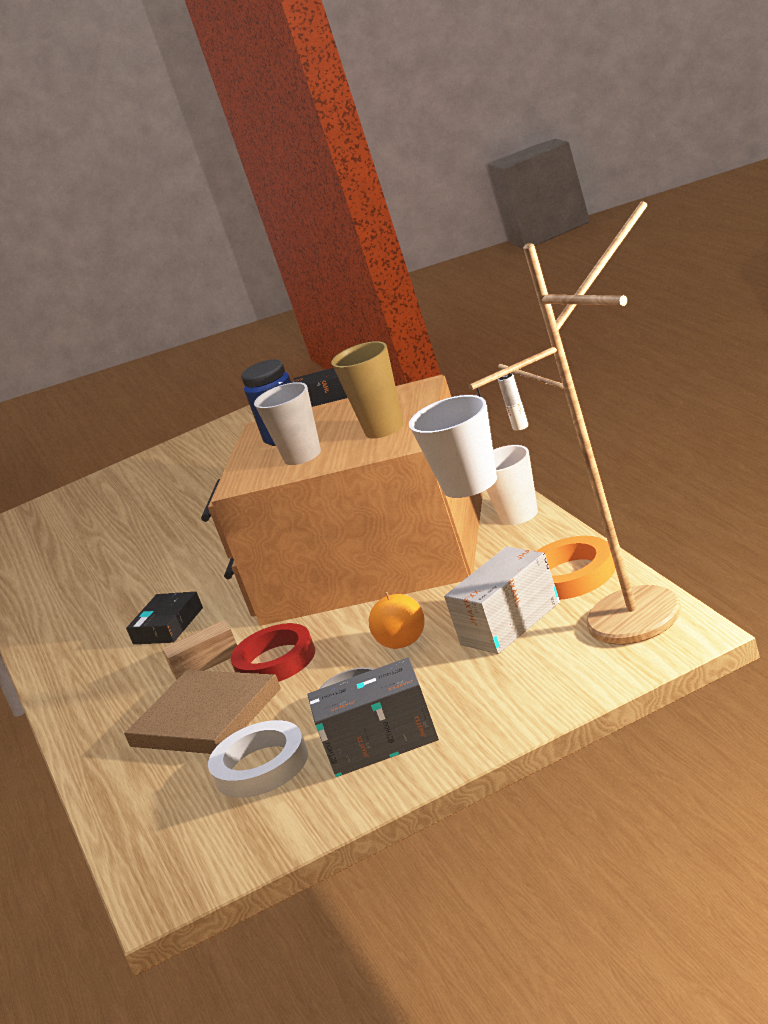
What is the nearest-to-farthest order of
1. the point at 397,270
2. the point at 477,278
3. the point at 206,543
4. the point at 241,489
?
the point at 241,489 < the point at 206,543 < the point at 397,270 < the point at 477,278

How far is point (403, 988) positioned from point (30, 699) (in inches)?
27.13

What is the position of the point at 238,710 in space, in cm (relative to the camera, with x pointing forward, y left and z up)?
(204.1, 17.3, -23.6)

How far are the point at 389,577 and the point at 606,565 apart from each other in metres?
0.29

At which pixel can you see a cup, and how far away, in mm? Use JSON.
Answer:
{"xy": [290, 422], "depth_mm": 2179}

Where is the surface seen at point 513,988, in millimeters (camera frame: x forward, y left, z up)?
(2399, -181, -667)

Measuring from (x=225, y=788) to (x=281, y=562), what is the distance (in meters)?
0.39

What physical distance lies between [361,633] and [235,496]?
23.7 centimetres

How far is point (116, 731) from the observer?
213.3 centimetres

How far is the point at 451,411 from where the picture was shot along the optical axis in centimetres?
181.7

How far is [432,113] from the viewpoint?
528.6cm

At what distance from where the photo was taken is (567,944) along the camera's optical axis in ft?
8.02

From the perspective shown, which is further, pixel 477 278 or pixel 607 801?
pixel 477 278

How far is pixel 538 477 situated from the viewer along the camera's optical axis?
3.85 m

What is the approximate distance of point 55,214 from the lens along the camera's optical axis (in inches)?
210.87

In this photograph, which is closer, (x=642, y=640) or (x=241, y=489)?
(x=642, y=640)

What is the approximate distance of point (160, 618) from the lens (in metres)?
2.31

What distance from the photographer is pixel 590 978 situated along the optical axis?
2.37m
